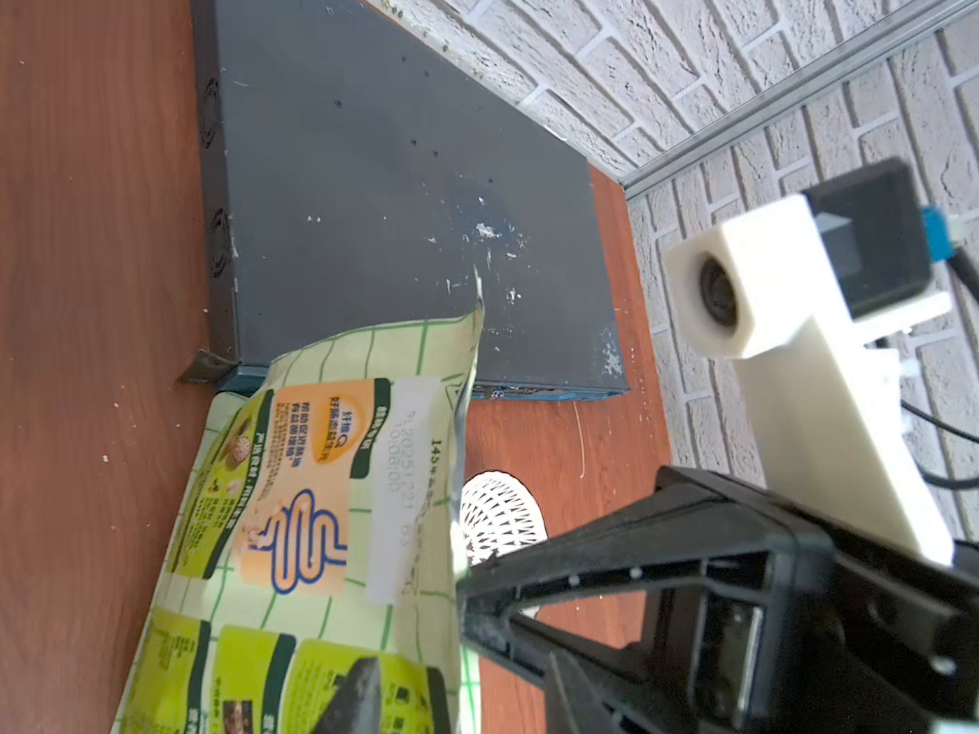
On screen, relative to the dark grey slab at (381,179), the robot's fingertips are lower.
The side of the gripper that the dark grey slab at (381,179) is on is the left.
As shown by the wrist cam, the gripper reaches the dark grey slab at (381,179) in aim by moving up.
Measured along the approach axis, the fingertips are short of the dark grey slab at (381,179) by 31 cm.
